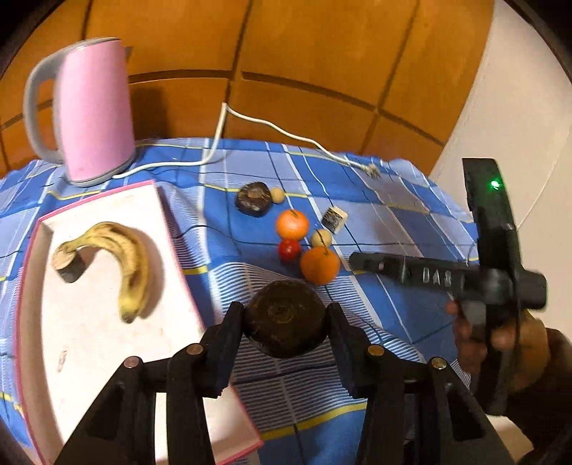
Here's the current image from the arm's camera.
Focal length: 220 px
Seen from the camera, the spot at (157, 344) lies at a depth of 14 centimeters.
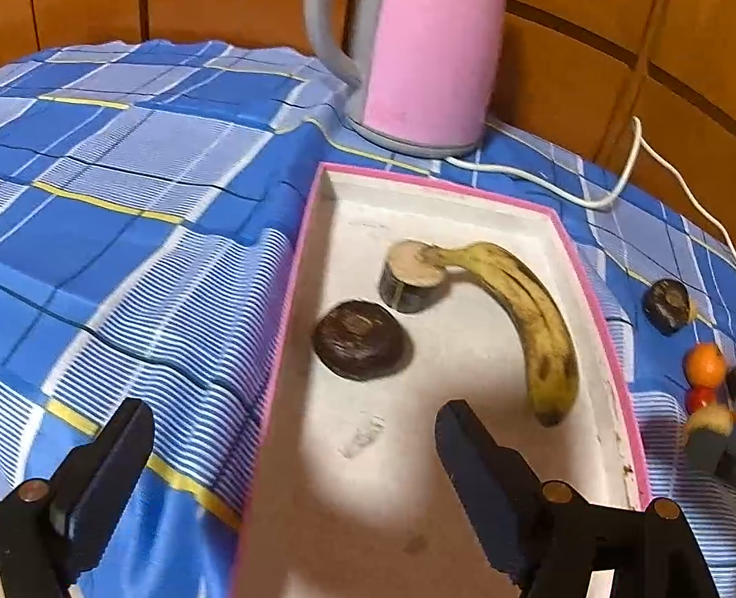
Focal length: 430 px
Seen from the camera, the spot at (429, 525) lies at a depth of 17 centimeters.
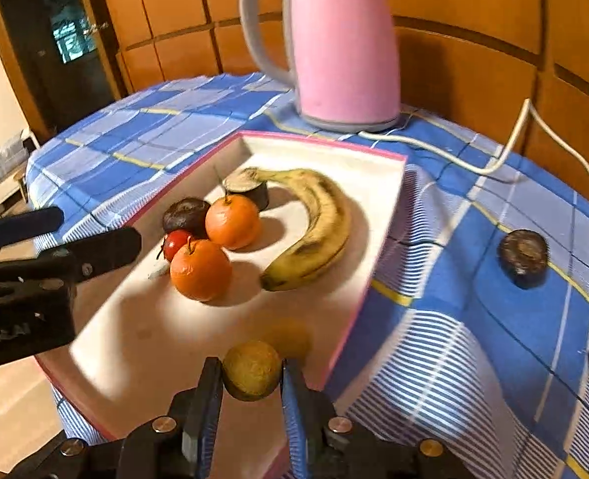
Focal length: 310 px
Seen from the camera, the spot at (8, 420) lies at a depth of 52 centimeters.
